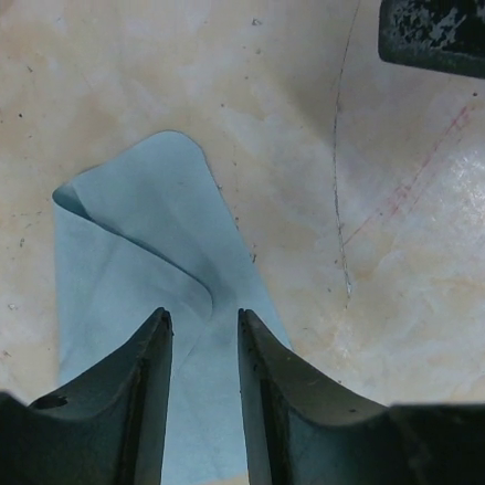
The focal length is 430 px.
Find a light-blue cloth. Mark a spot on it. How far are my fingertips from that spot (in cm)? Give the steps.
Where the fingertips would meet: pixel (204, 321), depth ≈ 14.9 cm
Light-blue cloth: pixel (148, 240), depth ≈ 16.2 cm
Forward = object depth − fingertip depth = 16.2 − 14.9 = 1.3 cm
Right of the fingertips ≈ -2.1 cm
Down from the fingertips ≈ -2.9 cm
Straight-line distance = √(forward² + right² + down²) = √(1.3² + (-2.1)² + (-2.9)²) = 3.8 cm
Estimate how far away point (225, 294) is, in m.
0.162
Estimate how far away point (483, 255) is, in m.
0.144
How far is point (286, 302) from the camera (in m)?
0.159
